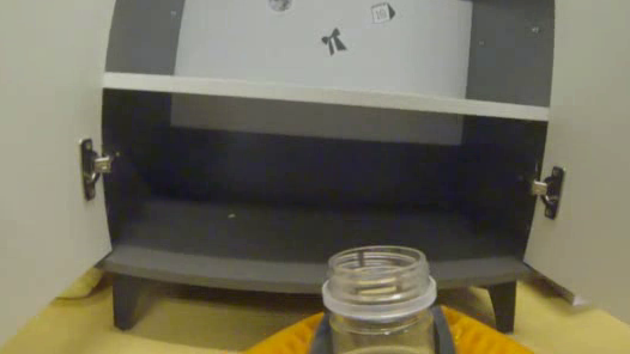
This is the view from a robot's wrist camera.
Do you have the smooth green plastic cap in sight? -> No
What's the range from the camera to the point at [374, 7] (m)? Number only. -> 0.588
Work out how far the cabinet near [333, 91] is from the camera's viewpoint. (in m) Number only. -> 0.323
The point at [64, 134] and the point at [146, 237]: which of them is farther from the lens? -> point at [146, 237]
